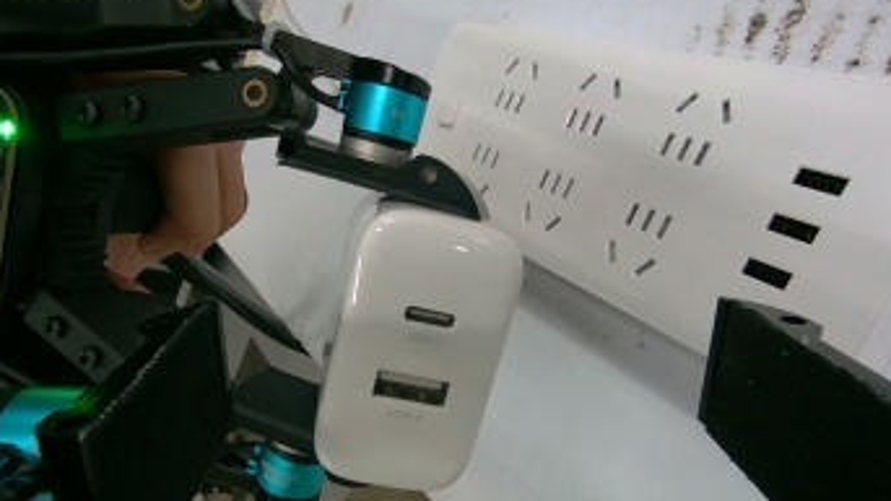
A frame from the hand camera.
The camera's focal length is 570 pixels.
Operator: Using depth, how far is the white charger at (x=437, y=268) from the power strip at (x=694, y=180)?
Robot: It comes to 13.9 centimeters.
Operator: What is the real-world size of the white charger at (x=437, y=268) at its longest?
Robot: About 4.1 centimeters.
Operator: Does the width of the white charger at (x=437, y=268) exceed 1 centimeter?
Robot: yes
